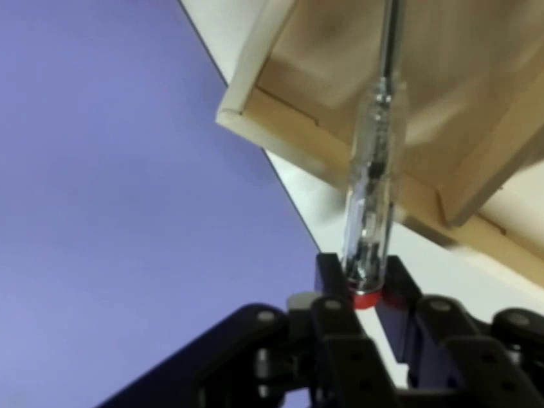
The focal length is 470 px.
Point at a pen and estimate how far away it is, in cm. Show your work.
Pixel: (375, 160)
Opposite edges: (351, 151), (392, 156)
Apparent span = sqrt((392 - 351)^2 + (156 - 151)^2) = 41 px
True span: about 1.3 cm
Distance = focal length * true span / apparent span = 470 * 1.3 / 41 = 14.9 cm
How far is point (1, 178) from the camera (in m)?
0.21
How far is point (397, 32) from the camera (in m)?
0.13
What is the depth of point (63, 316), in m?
0.25
